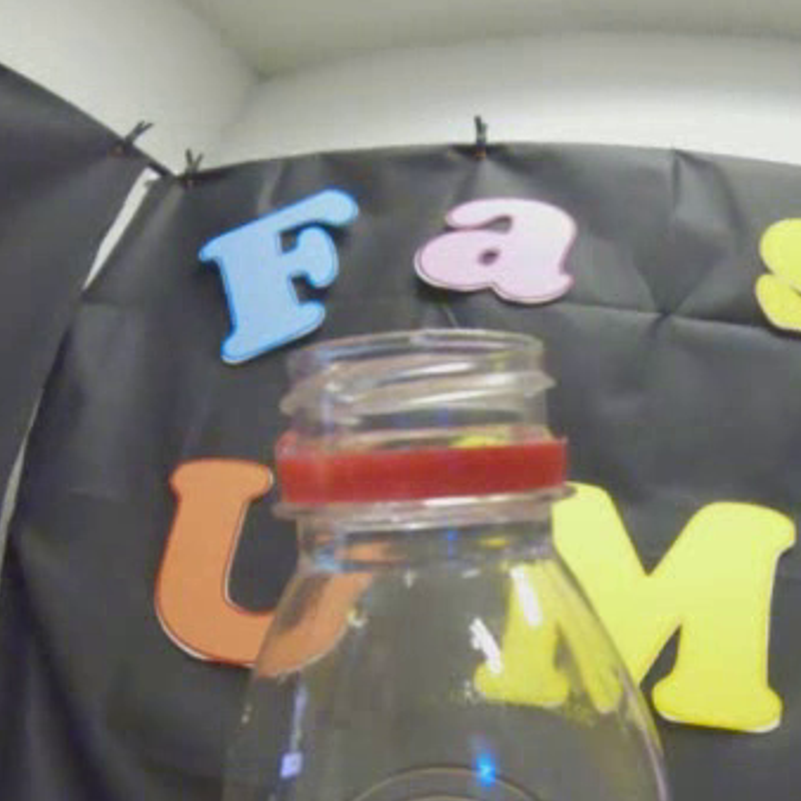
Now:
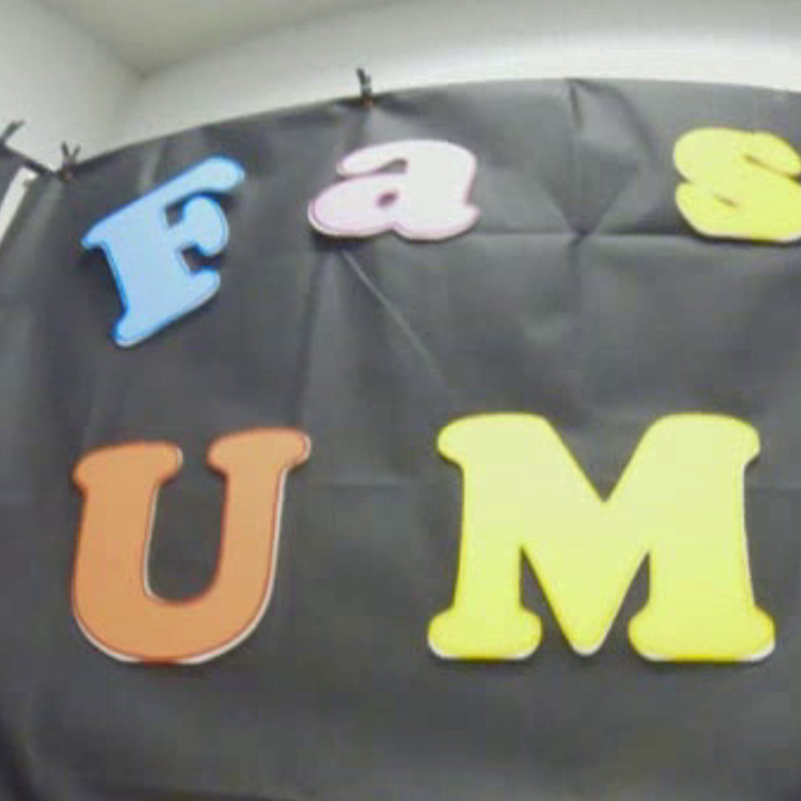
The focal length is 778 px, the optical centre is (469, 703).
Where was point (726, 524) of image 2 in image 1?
[753, 608]
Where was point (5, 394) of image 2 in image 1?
[112, 392]
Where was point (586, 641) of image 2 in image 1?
[610, 698]
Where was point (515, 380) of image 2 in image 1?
[583, 450]
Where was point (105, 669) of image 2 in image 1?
[177, 663]
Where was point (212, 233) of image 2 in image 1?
[322, 265]
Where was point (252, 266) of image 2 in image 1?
[356, 304]
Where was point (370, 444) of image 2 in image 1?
hidden
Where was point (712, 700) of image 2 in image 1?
[715, 763]
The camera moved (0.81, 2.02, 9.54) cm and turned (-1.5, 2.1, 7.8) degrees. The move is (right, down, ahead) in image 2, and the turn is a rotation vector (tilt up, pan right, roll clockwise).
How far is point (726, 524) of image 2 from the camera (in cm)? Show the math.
Same point in image 1: (753, 608)
Lens distortion: too large to triangulate
Estimated depth ≈ 70.6 cm
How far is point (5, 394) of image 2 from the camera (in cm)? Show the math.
Same point in image 1: (112, 392)
Lens distortion: too large to triangulate
Estimated depth ≈ 92.9 cm
